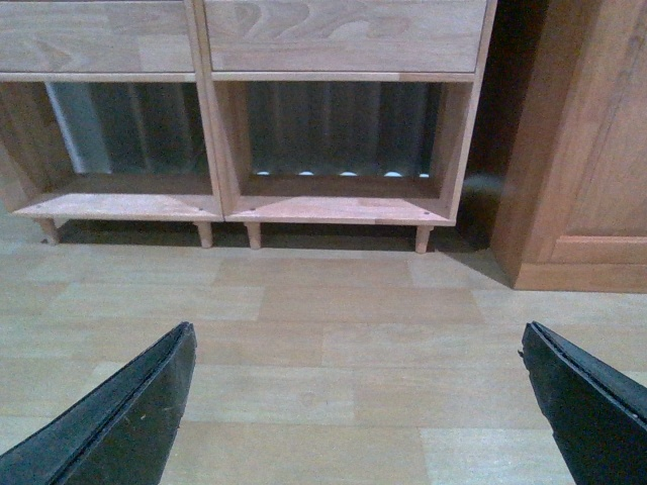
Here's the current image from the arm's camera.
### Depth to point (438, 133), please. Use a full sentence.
Point (438, 133) has a depth from the camera of 1052 millimeters.

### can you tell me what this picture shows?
an open black gripper over a pale wood floor, with light wooden shelving units on short legs at the back and a darker wooden piece of furniture on the right.

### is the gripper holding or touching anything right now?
no, the gripper is open and there's nothing between its fingers.

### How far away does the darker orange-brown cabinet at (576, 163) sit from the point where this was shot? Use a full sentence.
The z-distance from the camera to the darker orange-brown cabinet at (576, 163) is 813 millimeters.

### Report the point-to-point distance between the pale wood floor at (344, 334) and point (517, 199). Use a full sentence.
From the pale wood floor at (344, 334) to point (517, 199) it is 519 millimeters.

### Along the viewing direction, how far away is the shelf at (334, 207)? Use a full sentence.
The shelf at (334, 207) lies at roughly 1099 millimeters from the camera.

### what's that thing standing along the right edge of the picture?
it's a brown wooden cabinet or similar piece of furniture, with only part of it in view.

